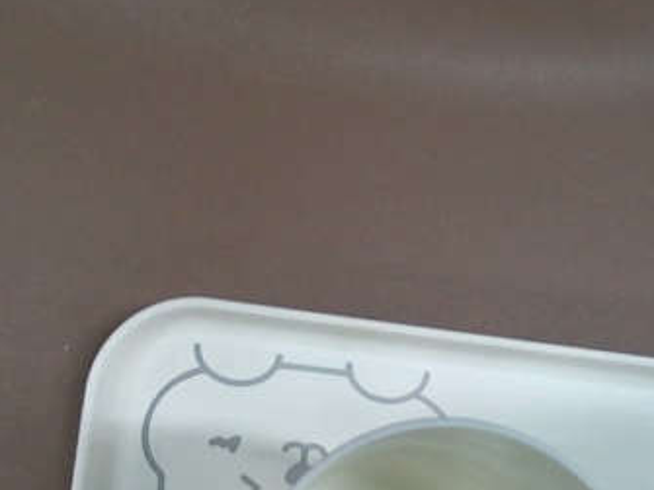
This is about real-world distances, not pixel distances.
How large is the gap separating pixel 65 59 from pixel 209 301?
0.095 m

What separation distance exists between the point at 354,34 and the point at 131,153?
8.8 cm

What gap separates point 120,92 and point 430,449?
6.15 inches

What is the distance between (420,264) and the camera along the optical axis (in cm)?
26.2

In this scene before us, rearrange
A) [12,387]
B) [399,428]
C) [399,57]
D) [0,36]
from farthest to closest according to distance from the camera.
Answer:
[399,57]
[0,36]
[12,387]
[399,428]

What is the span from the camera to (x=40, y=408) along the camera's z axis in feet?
0.757

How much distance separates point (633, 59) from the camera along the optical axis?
292 millimetres

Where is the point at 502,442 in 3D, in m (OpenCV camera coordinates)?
(0.038, 0.043, 0.162)

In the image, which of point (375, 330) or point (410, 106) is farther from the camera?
point (410, 106)

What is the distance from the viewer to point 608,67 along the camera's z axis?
0.949 feet

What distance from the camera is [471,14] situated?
284mm

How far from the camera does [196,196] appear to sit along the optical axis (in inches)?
9.98

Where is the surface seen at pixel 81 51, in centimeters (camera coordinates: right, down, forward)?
(-8.2, -6.4, 25.7)

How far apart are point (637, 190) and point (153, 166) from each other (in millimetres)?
173

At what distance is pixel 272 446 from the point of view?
237mm

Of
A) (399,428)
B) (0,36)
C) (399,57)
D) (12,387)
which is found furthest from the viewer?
(399,57)

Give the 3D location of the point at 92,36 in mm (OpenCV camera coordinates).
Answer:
(-79, -69, 259)

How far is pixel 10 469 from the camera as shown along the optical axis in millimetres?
225

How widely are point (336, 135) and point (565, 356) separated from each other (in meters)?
0.108

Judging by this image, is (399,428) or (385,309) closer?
(399,428)

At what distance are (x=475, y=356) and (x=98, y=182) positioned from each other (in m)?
0.138

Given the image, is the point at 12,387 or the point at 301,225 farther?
the point at 301,225

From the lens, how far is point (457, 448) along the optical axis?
0.175 metres
